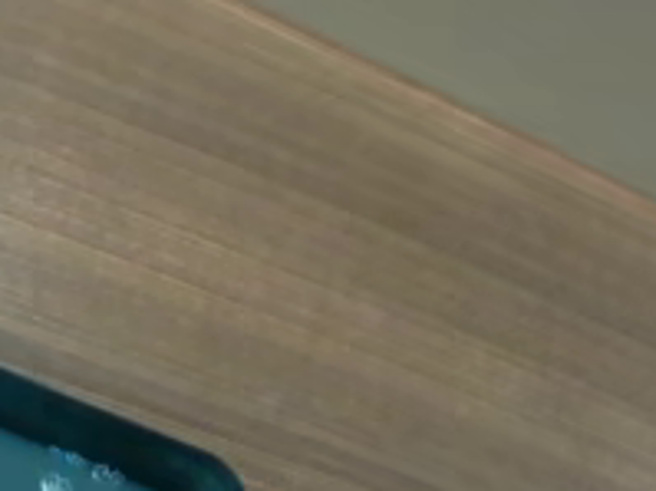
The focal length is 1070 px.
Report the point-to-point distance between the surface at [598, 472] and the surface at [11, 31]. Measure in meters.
0.351m
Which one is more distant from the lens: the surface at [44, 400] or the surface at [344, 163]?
the surface at [344, 163]
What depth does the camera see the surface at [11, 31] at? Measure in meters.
0.517m
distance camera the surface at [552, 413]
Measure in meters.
0.531m
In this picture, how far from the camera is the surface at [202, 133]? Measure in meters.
0.532m
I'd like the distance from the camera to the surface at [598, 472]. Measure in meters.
0.524m
